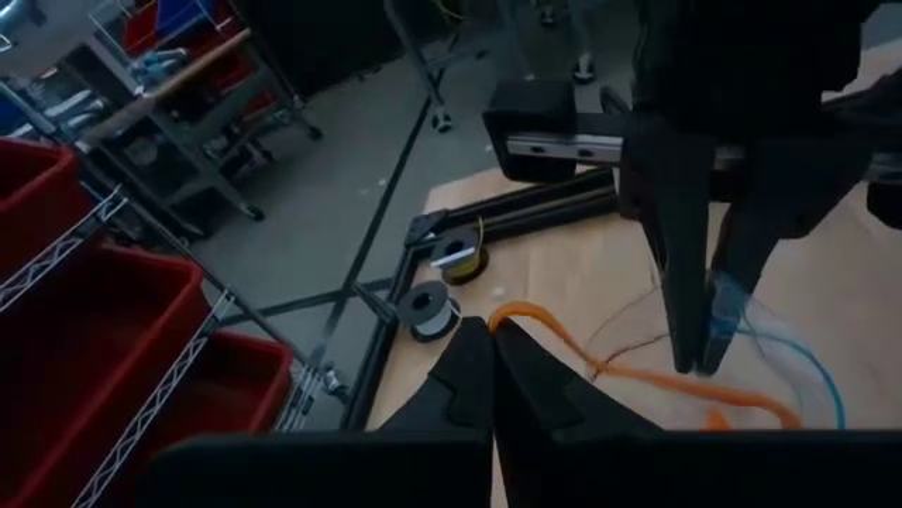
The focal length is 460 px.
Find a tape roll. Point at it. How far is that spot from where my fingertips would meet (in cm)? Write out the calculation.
Where the fingertips would meet: at (496, 338), depth ≈ 11.0 cm
Tape roll: at (427, 308), depth ≈ 52.0 cm
Ahead = object depth − fingertip depth = 52.0 − 11.0 = 41.0 cm
Right of the fingertips ≈ -4.0 cm
Down from the fingertips ≈ 3.8 cm
Total distance = √(ahead² + right² + down²) = √(41.0² + (-4.0)² + 3.8²) = 41.4 cm
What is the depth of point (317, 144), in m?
3.824
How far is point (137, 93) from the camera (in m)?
3.112
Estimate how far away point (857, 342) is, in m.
0.322
